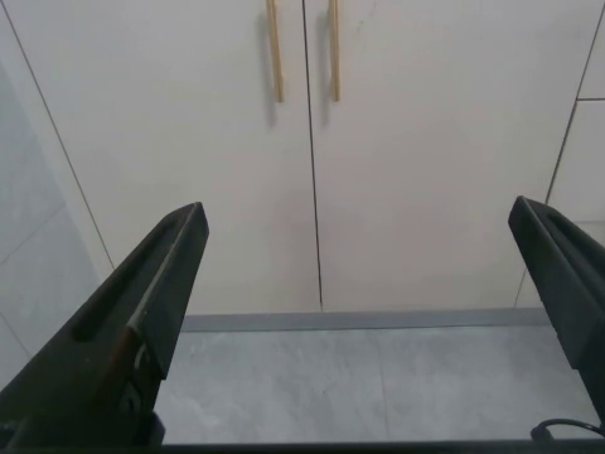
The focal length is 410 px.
Estimate how far pixel (541, 97) lies from pixel (387, 233) in the physical scene. I need it in millimetres.
Answer:
314
What is the distance between pixel (136, 218) and pixel (281, 346), measured point to point, in millimetres?
Answer:
406
What distance is pixel (136, 218) from the camera at, in millimetres?
Answer:
716
What's the straight distance from pixel (9, 43) over to pixel (555, 33), in millimetres?
Answer:
723
How far does pixel (308, 27) lie from the point of view of this shot, in millimetres?
Answer:
528
In this image, which is closer: pixel (555, 33) or pixel (281, 346)?
Answer:
pixel (555, 33)
How far back from the lens is pixel (541, 97), in millimetres?
Answer:
558
